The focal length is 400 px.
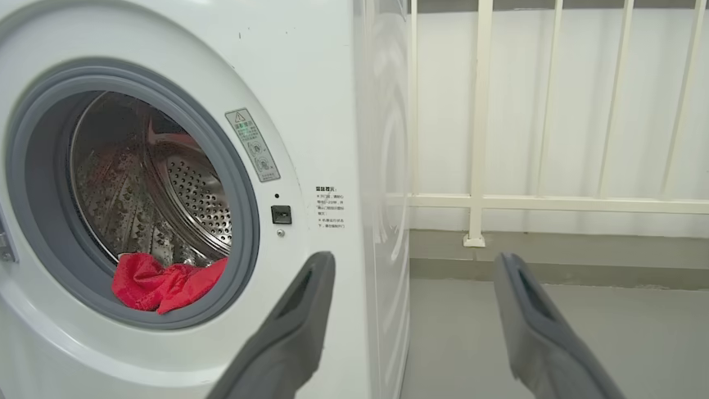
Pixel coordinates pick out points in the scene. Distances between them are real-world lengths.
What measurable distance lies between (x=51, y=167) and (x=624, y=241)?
142.2 centimetres

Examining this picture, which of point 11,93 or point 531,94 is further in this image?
point 531,94

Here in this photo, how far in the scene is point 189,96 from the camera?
444 millimetres

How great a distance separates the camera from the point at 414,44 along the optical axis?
1.202 meters

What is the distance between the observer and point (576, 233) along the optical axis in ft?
4.192

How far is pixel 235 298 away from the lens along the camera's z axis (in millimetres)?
515

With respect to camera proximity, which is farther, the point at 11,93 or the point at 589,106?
the point at 589,106

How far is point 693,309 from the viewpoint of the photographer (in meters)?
0.910

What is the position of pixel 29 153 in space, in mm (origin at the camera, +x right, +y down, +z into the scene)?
(-385, -53, 522)

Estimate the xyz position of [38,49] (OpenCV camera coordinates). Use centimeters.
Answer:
(-33.2, -15.7, 46.8)

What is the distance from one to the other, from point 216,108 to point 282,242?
0.513ft

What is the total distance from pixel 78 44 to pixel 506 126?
3.644ft

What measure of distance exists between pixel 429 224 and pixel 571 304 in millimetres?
519

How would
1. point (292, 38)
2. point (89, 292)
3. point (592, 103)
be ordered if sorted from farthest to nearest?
point (592, 103) → point (89, 292) → point (292, 38)

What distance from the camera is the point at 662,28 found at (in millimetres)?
1124

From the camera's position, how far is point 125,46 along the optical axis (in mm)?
441

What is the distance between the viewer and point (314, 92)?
0.395 m

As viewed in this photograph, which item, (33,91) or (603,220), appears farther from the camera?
(603,220)

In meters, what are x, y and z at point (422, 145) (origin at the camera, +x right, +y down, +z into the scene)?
(0.219, -0.174, 1.308)

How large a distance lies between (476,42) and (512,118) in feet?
0.829

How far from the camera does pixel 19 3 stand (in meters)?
0.439

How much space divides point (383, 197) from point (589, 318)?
734 mm

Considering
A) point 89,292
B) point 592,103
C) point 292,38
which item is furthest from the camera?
point 592,103
